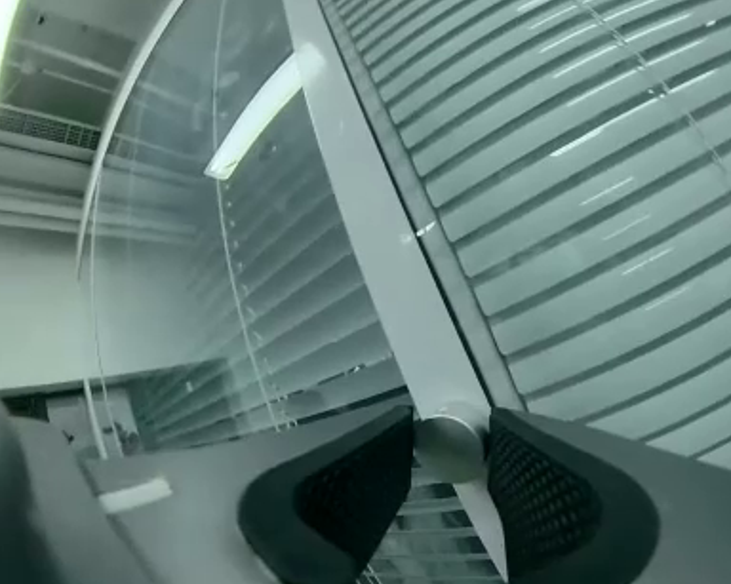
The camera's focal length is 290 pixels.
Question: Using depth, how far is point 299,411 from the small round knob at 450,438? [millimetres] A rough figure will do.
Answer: 141 millimetres

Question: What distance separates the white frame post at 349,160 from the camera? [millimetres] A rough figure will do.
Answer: 148 millimetres

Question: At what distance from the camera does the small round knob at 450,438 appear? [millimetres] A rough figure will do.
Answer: 111 millimetres

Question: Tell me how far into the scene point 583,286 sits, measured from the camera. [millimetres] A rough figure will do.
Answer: 101 millimetres

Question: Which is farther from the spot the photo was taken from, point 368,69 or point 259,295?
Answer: Point 259,295

